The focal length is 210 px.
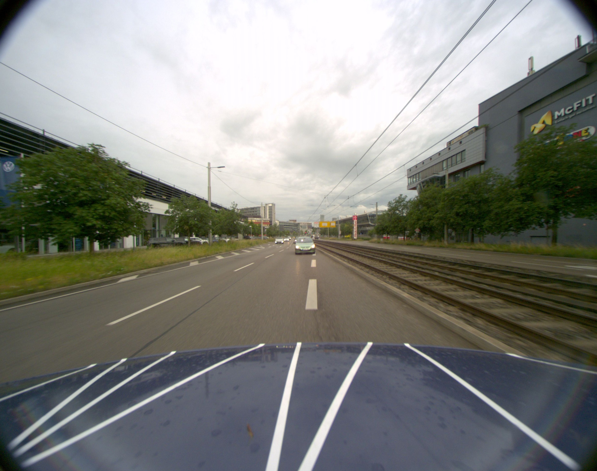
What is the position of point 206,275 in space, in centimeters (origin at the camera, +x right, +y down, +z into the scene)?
(-430, 174, 969)

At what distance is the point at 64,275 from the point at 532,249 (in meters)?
29.5

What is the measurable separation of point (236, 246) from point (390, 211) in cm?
3400

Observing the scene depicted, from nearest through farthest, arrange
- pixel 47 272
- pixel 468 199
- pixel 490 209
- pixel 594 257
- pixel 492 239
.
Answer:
1. pixel 47 272
2. pixel 594 257
3. pixel 490 209
4. pixel 468 199
5. pixel 492 239

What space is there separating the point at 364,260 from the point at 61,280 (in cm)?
1418

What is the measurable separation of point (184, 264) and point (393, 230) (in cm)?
3988

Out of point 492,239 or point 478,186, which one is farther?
point 492,239

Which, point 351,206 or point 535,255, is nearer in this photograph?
point 535,255

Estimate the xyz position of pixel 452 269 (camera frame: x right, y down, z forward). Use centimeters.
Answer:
(656, 137, 904)

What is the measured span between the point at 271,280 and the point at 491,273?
9078mm

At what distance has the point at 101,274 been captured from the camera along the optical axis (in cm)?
889

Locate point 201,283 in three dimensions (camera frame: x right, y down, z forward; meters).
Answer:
(-3.72, 1.74, 7.98)

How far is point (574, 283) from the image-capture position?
21.8 feet

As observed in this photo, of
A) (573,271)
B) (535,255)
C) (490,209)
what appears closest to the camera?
(573,271)

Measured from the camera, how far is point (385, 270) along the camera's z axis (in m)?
9.97

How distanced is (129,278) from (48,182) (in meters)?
7.23

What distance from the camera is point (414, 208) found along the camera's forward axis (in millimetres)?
36775

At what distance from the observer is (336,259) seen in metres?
12.4

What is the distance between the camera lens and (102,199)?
1210cm

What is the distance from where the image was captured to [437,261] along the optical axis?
39.8 feet

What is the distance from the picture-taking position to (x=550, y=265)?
10979mm

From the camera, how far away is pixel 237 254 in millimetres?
20428

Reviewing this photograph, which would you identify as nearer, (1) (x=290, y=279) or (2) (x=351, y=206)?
(1) (x=290, y=279)
